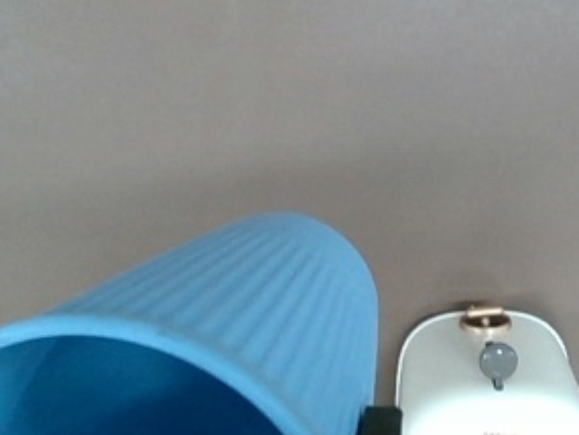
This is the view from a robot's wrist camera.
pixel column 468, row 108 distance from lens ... 0.598 m
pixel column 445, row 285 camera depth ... 0.635 m
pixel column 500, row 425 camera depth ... 0.484 m
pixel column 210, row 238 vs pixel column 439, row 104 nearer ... Pixel column 210, row 238
